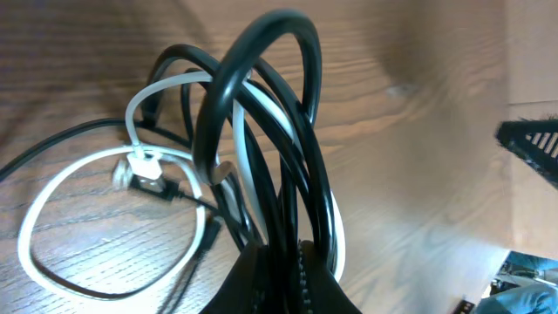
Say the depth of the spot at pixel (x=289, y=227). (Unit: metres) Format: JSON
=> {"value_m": 0.086}
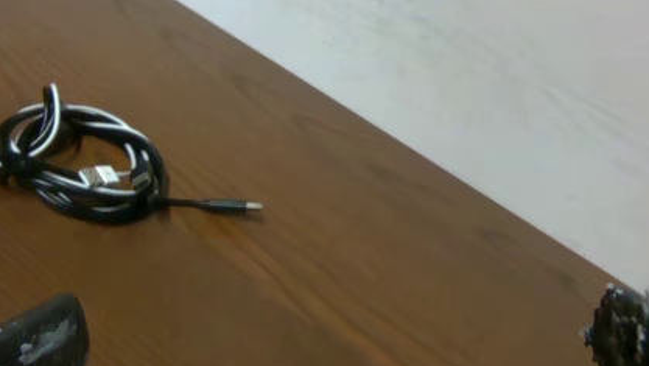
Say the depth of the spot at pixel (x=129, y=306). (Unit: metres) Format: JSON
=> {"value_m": 0.292}
